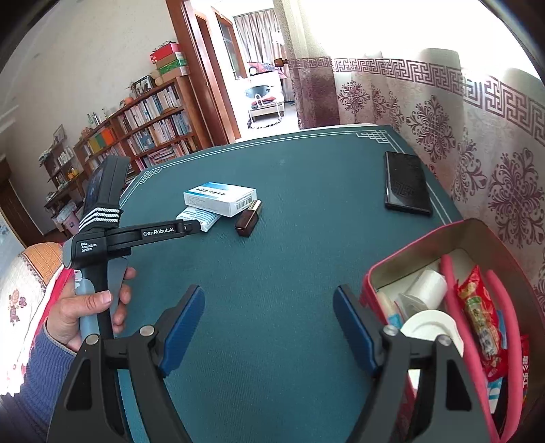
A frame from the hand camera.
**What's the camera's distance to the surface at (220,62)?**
Somewhere near 2.035 meters.

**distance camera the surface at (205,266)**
I'd say 0.272 meters.

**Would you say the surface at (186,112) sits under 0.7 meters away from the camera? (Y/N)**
N

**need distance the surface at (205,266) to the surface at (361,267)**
About 0.198 meters, straight-line.

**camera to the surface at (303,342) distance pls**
It's roughly 0.179 meters from the lens.

